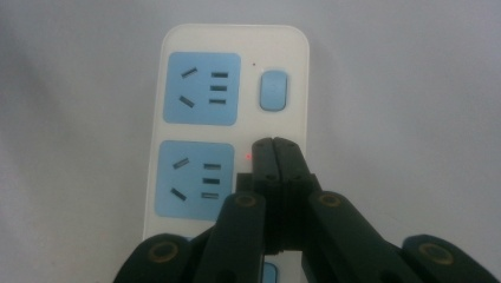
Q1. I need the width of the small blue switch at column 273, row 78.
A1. 1.1 cm.

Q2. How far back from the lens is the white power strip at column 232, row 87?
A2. 11.6 cm.

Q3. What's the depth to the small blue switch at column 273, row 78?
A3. 11.4 cm.

